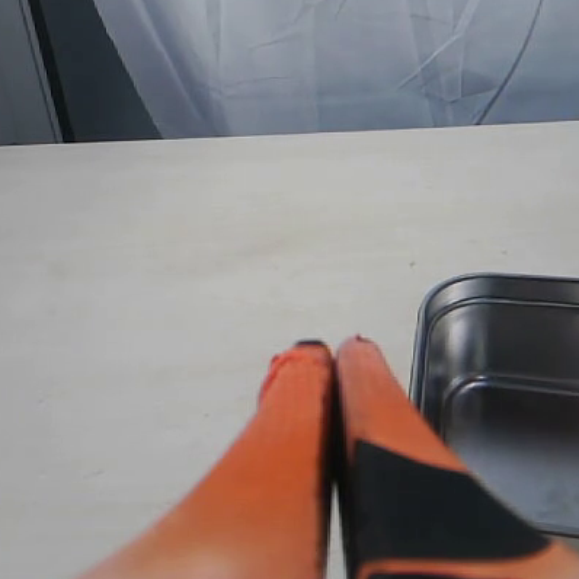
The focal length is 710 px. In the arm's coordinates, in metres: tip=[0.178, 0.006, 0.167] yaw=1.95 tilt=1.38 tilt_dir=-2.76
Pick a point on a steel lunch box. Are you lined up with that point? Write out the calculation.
Steel lunch box: pixel (560, 425)
Spot straight below the gripper: below the picture
Gap right in the picture ≈ 0.120 m
Gap up in the picture ≈ 0.173 m
Picture right, in the arm's axes = (cos(yaw), sin(yaw)) = (cos(1.95), sin(1.95)) = (-0.370, 0.929)
Picture up, in the arm's axes = (-sin(yaw), cos(yaw)) = (-0.929, -0.370)
Move = gap right * picture right + gap up * picture up = 0.120 * (-0.370, 0.929) + 0.173 * (-0.929, -0.370) = (-0.205, 0.047) m
Goal = tip + move = (0.178, 0.006) + (-0.205, 0.047) = (-0.027, 0.053) m
Length of the move = sqrt((-0.205)^2 + 0.047^2) = 0.210 m
Lined up (within 0.02 m)? 0.210 >= 0.02, so no
